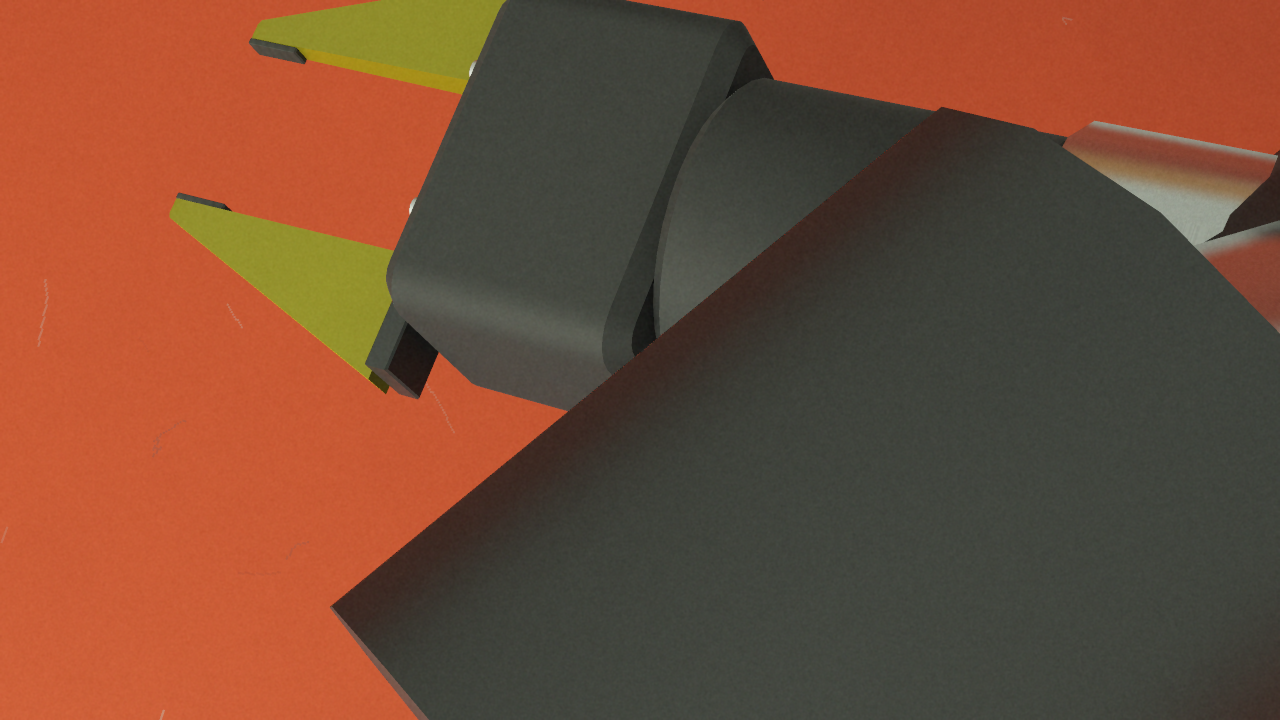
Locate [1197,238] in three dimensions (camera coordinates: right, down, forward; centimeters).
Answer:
(10.0, -2.2, 38.3)

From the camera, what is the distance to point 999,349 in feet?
0.871

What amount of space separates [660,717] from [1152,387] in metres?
0.073

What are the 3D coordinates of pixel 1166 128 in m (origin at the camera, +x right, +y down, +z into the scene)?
(0.169, -0.074, 0.689)

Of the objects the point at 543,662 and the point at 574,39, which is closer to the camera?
the point at 543,662

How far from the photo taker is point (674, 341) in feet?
0.955

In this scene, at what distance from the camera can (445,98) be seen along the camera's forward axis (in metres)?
0.690

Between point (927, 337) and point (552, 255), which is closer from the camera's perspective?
point (927, 337)

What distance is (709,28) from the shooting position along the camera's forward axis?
44.5 cm

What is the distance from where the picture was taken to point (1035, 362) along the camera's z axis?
26.5 cm

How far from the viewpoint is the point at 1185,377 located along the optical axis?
265 millimetres

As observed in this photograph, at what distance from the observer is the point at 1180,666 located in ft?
0.867

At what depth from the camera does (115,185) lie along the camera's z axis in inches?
26.81

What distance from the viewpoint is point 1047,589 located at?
258mm

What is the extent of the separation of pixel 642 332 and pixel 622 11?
72 mm

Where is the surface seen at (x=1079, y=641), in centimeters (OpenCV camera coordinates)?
(5.3, 3.4, 26.0)

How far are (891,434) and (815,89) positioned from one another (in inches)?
7.53

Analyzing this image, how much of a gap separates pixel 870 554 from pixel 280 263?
259 millimetres

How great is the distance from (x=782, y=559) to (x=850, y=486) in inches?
0.49

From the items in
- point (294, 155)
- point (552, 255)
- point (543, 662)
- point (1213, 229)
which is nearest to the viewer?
point (543, 662)

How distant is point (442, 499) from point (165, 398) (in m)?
0.092

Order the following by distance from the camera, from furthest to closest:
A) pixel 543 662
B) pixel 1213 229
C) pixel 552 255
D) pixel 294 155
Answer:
1. pixel 294 155
2. pixel 552 255
3. pixel 1213 229
4. pixel 543 662
